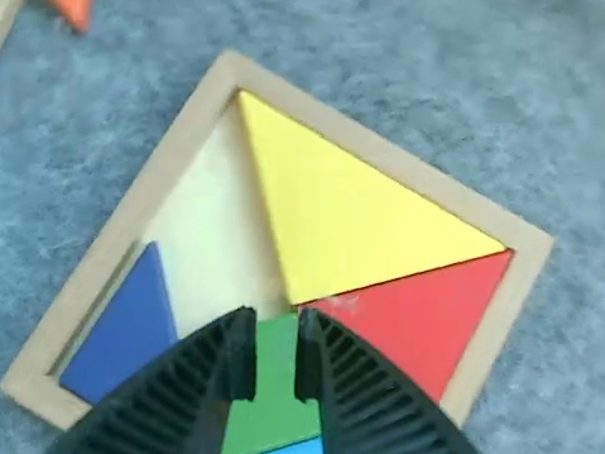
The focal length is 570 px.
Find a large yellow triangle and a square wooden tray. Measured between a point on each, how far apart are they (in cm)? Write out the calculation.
Large yellow triangle: pixel (341, 211), depth ≈ 17.9 cm
Square wooden tray: pixel (512, 292), depth ≈ 18.0 cm
Gap in the image plane ≈ 5.9 cm
Depth gap = 18.0 - 17.9 = 0.1 cm
Straight-line distance = sqrt(gap in the image plane^2 + depth gap^2) = sqrt(5.9^2 + 0.1^2) = 5.9 cm
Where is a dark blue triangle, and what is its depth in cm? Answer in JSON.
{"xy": [120, 339], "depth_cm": 17.0}
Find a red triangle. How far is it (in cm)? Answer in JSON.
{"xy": [430, 319], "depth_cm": 17.5}
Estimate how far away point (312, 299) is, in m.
0.173
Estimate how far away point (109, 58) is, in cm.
19.3
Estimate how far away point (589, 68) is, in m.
0.206
